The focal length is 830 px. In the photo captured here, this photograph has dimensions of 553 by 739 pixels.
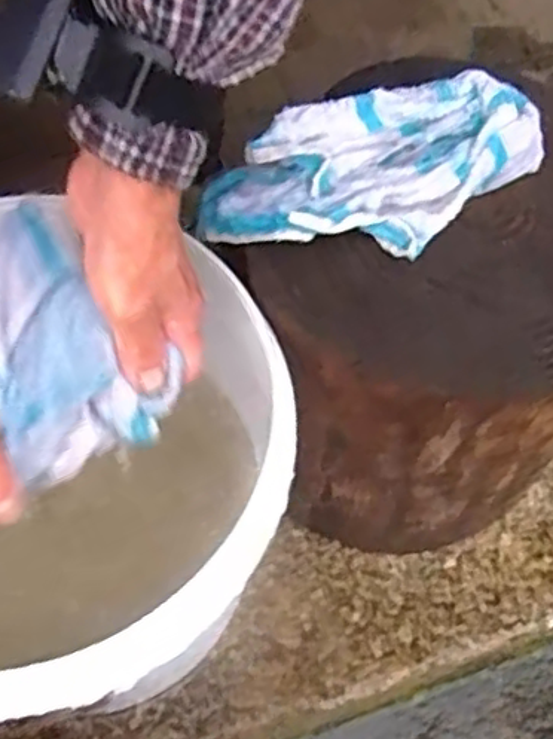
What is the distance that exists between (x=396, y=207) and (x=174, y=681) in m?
0.367

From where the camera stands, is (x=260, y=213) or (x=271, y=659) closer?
(x=260, y=213)

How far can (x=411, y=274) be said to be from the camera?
18.60 inches

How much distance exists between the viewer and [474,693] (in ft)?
2.252

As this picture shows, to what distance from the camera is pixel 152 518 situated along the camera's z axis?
522mm

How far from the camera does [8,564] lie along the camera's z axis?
512mm

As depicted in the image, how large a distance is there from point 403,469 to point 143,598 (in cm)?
17.3

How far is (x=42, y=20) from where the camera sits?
34.5 centimetres

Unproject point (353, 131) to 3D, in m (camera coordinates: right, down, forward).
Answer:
(0.044, -0.135, 0.465)

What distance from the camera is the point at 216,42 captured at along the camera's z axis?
31.5 cm

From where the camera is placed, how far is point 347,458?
52.6 cm

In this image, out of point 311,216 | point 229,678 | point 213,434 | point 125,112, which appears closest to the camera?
point 125,112

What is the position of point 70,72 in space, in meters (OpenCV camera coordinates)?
(-0.086, -0.125, 0.348)

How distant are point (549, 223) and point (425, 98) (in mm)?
110

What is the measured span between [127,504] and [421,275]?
0.232 m

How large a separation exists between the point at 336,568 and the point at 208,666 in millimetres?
118

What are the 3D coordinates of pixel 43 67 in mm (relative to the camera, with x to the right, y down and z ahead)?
(-97, -127, 348)

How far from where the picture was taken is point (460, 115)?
1.585ft

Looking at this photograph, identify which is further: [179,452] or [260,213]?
[179,452]

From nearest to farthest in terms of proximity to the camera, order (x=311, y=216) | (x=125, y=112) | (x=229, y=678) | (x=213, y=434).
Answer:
(x=125, y=112) → (x=311, y=216) → (x=213, y=434) → (x=229, y=678)

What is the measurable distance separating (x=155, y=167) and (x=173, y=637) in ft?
0.695

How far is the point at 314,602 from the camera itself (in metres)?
0.627

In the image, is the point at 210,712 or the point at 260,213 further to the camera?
the point at 210,712
